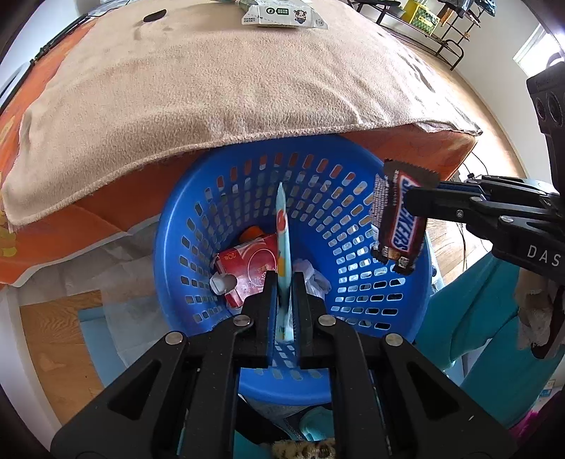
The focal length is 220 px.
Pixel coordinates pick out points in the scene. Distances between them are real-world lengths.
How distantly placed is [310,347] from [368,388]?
0.027m

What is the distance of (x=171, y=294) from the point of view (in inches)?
5.29

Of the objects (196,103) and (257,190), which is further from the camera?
(257,190)

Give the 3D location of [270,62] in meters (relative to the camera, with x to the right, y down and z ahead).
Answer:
(-0.011, -0.139, 0.151)

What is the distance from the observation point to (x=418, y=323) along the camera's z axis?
15.5 centimetres

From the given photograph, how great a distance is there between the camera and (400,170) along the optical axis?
124mm

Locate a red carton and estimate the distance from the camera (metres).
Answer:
(247, 268), 0.314 metres

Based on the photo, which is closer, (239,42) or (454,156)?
(239,42)

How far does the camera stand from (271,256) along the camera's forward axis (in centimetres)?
34.7

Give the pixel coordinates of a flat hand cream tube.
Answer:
(283, 230)

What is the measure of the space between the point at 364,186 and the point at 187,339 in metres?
0.231

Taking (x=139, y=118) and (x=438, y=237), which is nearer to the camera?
(x=139, y=118)

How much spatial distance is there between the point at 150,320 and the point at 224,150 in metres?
0.343

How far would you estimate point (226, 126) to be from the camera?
0.122 m

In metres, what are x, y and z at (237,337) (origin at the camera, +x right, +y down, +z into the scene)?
(-0.016, 0.041, 0.069)

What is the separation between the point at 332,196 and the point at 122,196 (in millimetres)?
252

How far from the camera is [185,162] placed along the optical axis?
0.568ft

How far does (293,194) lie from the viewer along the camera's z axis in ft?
1.015

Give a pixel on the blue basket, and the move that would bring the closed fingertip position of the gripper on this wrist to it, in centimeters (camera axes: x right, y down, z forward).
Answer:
(166, 226), offset (-8.7, -3.2, 1.6)

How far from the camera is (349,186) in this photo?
0.837ft
